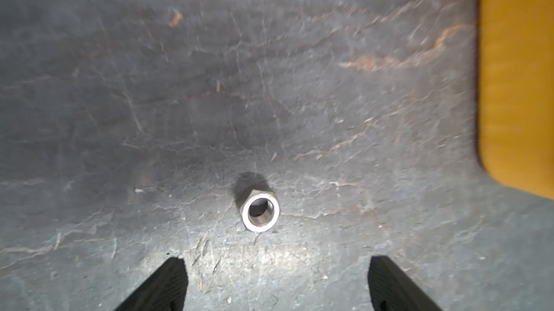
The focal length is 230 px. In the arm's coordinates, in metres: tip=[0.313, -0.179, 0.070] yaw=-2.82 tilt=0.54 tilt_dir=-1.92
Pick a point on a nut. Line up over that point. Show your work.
Nut: pixel (260, 209)
Spot straight below the gripper: (246, 229)
Gap right in the image ≈ 0.011 m
Gap up in the image ≈ 0.007 m
Image right, in the arm's axes = (cos(yaw), sin(yaw)) = (cos(-2.82), sin(-2.82)) = (-0.949, -0.316)
Image up, in the arm's axes = (-sin(yaw), cos(yaw)) = (0.316, -0.949)
Move = gap right × image right + gap up × image up = 0.011 × (-0.949, -0.316) + 0.007 × (0.316, -0.949) = (-0.008, -0.010) m
New position = tip + move = (0.313, -0.179) + (-0.008, -0.010) = (0.305, -0.189) m
Length of the move = √((-0.008)² + (-0.010)²) = 0.013 m
Lined up to begin with (within 0.02 m)? 0.013 < 0.02, so yes
